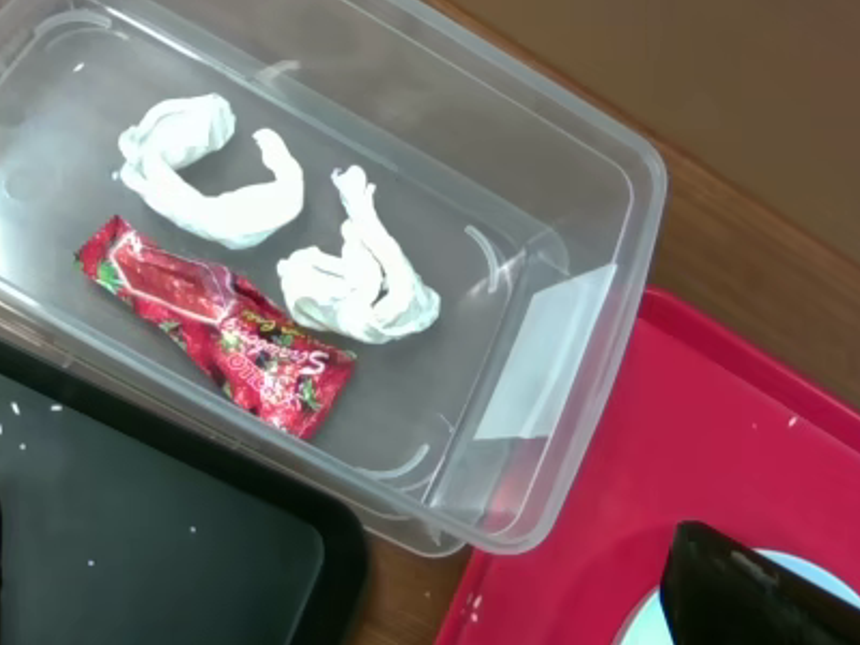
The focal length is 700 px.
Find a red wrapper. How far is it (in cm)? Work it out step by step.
Pixel: (274, 366)
Opposite edges: (94, 237), (331, 405)
Size in pixels = sqrt((331 - 94)^2 + (405 - 237)^2) = 291 px
Actual size: about 13.4 cm
Distance from the camera = focal length * actual size / size in pixels = 700 * 13.4 / 291 = 32.2 cm
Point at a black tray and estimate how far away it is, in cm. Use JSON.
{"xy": [183, 557], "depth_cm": 30.6}
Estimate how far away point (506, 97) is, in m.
0.305
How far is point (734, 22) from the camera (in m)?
0.350
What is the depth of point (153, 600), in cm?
29.9
